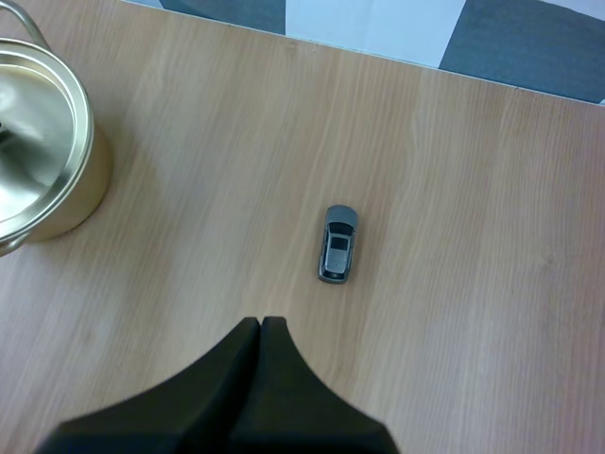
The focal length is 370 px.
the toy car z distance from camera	12.0 inches
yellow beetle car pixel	yellow beetle car not found
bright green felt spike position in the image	can't see any bright green felt spike
